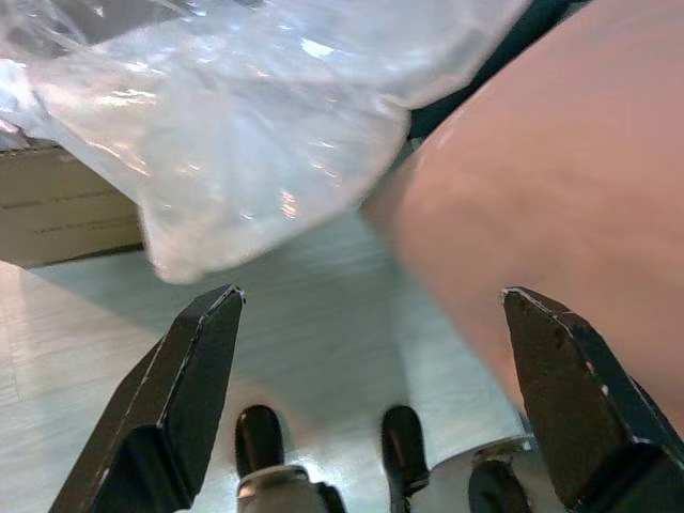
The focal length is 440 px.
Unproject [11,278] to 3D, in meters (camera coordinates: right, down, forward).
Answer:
(-0.457, 0.031, 0.592)

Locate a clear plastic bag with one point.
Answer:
(258,119)

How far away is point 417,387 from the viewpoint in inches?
26.82

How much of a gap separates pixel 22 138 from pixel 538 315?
259mm

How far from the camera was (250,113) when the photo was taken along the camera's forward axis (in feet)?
0.665

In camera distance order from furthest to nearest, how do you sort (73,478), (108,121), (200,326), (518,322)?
(108,121)
(518,322)
(200,326)
(73,478)

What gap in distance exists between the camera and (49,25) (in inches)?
7.99

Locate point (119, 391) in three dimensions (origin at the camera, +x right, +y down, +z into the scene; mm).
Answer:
(-39, 24, 75)

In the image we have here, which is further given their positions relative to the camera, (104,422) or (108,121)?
(108,121)

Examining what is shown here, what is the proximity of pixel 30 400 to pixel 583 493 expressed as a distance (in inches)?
26.83

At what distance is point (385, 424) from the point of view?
649 millimetres

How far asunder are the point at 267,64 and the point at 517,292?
171 millimetres

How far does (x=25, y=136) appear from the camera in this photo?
22.5cm

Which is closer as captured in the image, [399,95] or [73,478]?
[73,478]

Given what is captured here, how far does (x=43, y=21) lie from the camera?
20.2 cm

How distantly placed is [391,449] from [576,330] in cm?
60.1

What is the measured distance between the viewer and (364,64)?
23.5cm

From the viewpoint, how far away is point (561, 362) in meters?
0.086
